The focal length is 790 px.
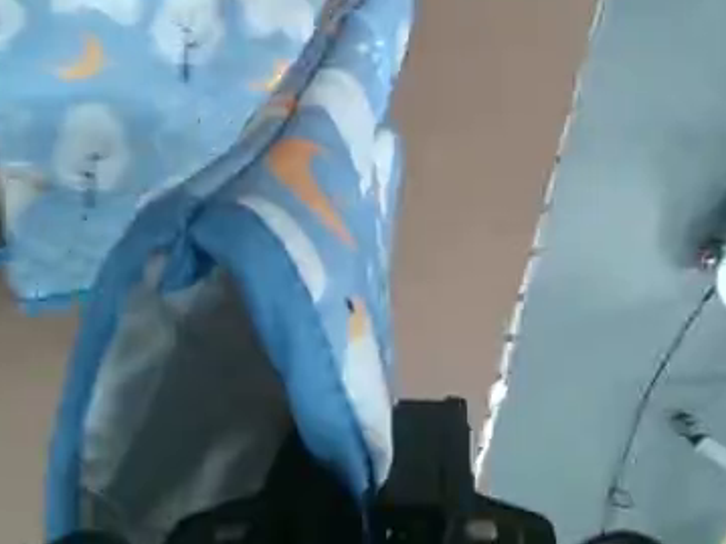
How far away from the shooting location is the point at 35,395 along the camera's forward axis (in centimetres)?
47.7

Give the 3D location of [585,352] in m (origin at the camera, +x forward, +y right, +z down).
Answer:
(1.958, 0.562, 0.203)

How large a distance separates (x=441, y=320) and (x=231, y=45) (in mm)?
273

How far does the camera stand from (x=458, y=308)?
585mm

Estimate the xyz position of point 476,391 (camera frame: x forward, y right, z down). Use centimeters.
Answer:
(64.4, 9.3, 9.6)

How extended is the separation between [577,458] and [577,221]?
81.4 centimetres

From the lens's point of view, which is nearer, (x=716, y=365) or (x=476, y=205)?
(x=476, y=205)

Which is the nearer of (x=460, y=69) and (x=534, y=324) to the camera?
(x=460, y=69)

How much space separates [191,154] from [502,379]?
35.6 centimetres

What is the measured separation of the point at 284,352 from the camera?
0.117 m

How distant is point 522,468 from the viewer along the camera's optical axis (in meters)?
2.098

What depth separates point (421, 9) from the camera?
0.444 meters

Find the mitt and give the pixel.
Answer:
[294,231]

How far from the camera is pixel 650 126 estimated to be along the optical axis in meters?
1.640

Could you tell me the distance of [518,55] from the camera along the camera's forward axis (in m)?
0.488

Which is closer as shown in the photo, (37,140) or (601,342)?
(37,140)

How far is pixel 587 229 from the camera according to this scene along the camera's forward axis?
5.655 feet

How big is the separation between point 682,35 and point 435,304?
1.259 m
